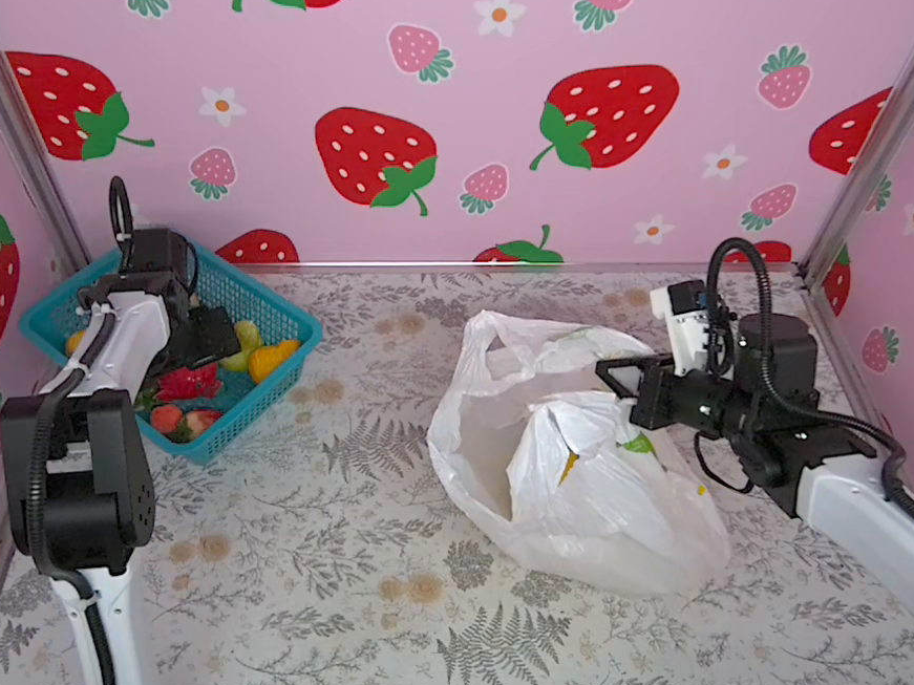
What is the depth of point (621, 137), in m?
1.101
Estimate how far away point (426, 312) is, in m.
1.188
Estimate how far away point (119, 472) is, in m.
0.575
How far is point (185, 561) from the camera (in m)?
0.933
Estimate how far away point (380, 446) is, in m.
1.028
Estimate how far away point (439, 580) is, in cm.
91.4
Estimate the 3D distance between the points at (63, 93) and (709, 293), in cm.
86.4
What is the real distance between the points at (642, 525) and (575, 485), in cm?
10.5
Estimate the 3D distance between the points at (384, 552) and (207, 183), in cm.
61.1
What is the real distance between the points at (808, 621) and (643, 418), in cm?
36.3
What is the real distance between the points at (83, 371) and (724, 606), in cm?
74.2
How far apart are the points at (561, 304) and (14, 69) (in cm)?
83.9
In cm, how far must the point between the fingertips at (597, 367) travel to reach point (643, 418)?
10.7
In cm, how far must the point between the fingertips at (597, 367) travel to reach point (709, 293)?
15.8
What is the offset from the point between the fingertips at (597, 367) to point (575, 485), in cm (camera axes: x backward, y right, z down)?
12.3, -5.1, 10.7
